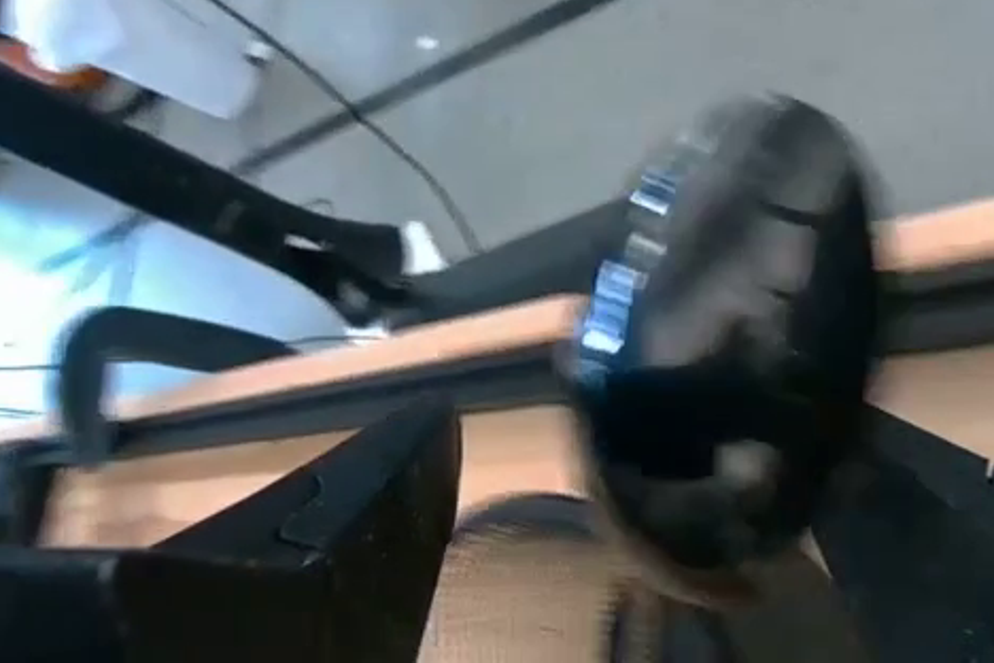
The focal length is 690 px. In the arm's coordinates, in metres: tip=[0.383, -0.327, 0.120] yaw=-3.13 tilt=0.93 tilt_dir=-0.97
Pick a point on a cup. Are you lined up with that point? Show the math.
Cup: at (731, 398)
Spot straight below the gripper: (635, 402)
Gap right in the picture ≈ 0.019 m
Gap up in the picture ≈ -0.003 m
Picture right, in the arm's axes = (cos(yaw), sin(yaw)) = (cos(-3.13), sin(-3.13)) = (-1.000, -0.012)
Picture up, in the arm's axes = (-sin(yaw), cos(yaw)) = (0.012, -1.000)
Move = gap right × picture right + gap up × picture up = 0.019 × (-1.000, -0.012) + (-0.003) × (0.012, -1.000) = (-0.019, 0.003) m
Goal = tip + move = (0.383, -0.327) + (-0.019, 0.003) = (0.364, -0.324) m
Distance to move = √((-0.019)² + 0.003²) = 0.019 m
Lined up (within 0.02 m)? 0.019 < 0.02, so yes
